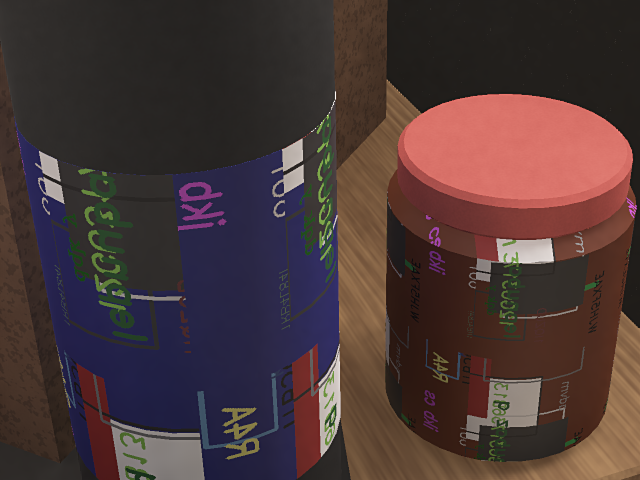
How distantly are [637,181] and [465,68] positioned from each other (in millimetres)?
283

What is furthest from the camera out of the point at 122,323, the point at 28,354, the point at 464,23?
the point at 464,23

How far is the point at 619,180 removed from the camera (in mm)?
366

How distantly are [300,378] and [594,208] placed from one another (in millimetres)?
108

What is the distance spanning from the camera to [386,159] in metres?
0.605

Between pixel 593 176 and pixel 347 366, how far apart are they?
142 mm

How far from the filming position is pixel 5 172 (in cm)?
35.5

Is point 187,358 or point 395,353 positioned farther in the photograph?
point 395,353

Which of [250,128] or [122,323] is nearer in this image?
[250,128]

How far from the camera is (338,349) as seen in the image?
0.361 metres

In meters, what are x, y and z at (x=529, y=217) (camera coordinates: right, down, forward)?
(0.065, -0.007, 0.356)

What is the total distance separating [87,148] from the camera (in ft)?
0.927

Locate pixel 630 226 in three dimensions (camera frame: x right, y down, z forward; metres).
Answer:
(0.102, -0.004, 0.379)

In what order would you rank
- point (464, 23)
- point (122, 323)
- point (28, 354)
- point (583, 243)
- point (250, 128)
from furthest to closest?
point (464, 23), point (28, 354), point (583, 243), point (122, 323), point (250, 128)

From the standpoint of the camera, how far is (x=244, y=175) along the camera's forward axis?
0.289 metres

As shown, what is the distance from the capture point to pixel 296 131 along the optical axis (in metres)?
0.294

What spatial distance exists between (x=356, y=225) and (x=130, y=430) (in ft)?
0.783

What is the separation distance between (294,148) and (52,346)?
147 mm

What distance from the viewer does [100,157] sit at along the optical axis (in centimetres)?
28.3

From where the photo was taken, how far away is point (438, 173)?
0.369 metres

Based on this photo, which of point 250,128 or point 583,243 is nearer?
point 250,128

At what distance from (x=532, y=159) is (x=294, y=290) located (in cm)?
10.4

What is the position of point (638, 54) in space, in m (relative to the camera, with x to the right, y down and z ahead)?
(0.229, -0.133, 0.829)
